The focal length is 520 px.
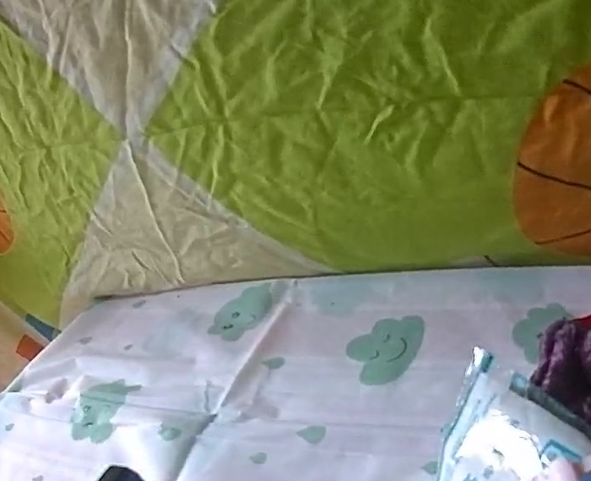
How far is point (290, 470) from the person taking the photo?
0.223 m

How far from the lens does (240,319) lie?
37.1cm

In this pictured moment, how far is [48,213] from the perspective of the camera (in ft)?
1.369

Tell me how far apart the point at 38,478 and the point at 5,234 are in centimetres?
28.7

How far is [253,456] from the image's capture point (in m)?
0.236

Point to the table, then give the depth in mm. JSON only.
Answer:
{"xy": [223, 423], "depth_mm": 265}

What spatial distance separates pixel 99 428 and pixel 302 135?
217 millimetres

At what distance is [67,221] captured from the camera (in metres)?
0.416

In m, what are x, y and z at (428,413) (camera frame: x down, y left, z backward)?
(0.084, -0.065, -0.237)

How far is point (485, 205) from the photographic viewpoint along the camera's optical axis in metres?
0.305

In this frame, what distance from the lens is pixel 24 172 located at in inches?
15.79

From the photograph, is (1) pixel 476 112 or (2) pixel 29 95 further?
(2) pixel 29 95

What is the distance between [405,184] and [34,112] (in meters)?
0.287

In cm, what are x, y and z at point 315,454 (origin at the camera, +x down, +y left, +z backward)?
(10.0, -0.8, -22.9)

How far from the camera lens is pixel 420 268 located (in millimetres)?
358

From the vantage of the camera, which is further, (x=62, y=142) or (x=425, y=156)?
(x=62, y=142)

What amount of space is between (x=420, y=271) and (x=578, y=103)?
0.536 ft

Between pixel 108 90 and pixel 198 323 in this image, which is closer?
pixel 108 90

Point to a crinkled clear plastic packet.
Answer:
(493,423)
